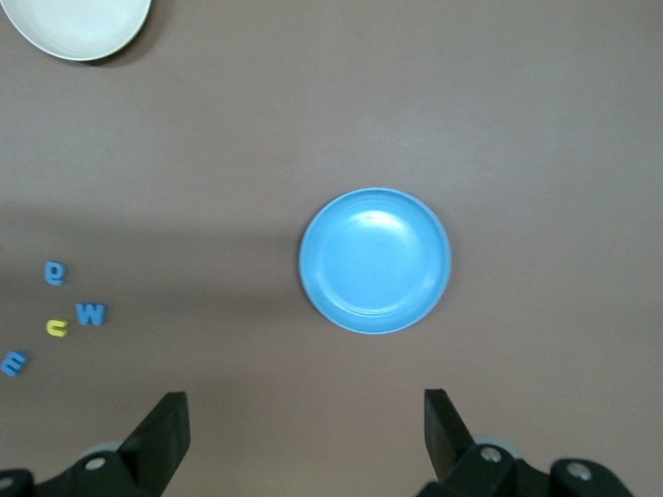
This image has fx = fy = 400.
Question: Estimate the real-world distance between point (639,235) and point (49,311). I need it in cm.
Answer: 83.9 centimetres

Question: what depth is point (26,386) at
I need it in cm.
Answer: 60.0 centimetres

Question: Depth to point (107,123), please. I need it in cm.
Answer: 53.9 centimetres

Question: depth of point (398,247)
I need it in cm.
Answer: 54.6 centimetres

Question: Check: point (49,311) nearer than 100 centimetres to camera? (yes/no)
Answer: Yes

Question: How far is point (384,98) from me, looking through this camera? I need it in cm.
Answer: 52.4 centimetres

Question: How far apart, point to point, are point (398,247) and point (188,104)? I need it in cm.
Answer: 34.2 centimetres

